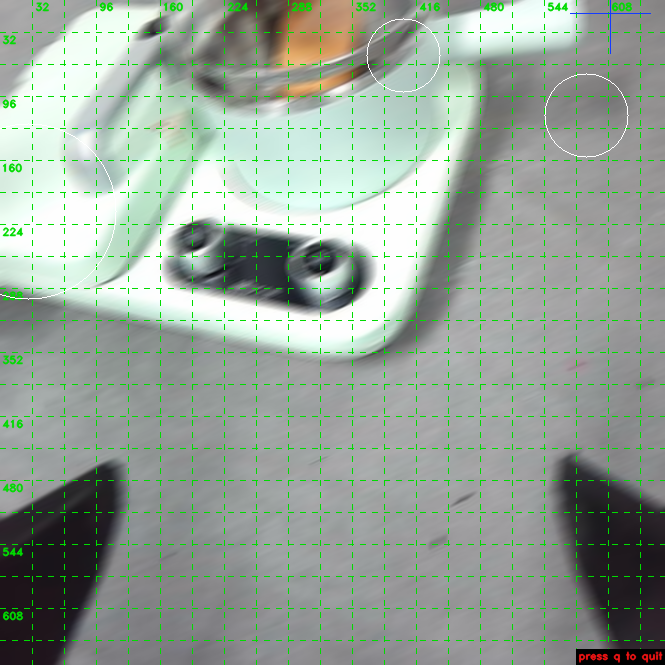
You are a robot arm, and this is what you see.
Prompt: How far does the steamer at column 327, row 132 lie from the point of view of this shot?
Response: approximately 35 cm

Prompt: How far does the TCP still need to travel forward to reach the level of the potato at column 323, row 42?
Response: approximately 30 cm

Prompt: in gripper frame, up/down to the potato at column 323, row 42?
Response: up: 10 cm

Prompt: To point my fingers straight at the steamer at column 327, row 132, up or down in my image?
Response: up

